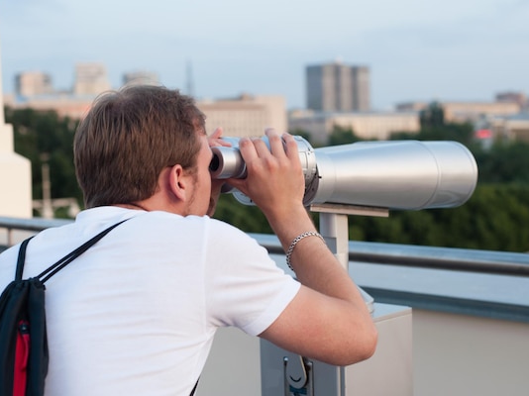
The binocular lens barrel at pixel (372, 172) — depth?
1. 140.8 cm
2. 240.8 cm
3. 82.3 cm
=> 2
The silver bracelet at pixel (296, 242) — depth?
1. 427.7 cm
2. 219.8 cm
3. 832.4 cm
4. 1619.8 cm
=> 2
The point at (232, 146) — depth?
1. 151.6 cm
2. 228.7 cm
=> 2
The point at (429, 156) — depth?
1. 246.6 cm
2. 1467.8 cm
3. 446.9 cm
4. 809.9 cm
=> 1
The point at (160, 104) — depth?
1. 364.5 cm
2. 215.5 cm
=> 2
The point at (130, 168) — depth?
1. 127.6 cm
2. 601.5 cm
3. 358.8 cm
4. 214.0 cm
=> 4
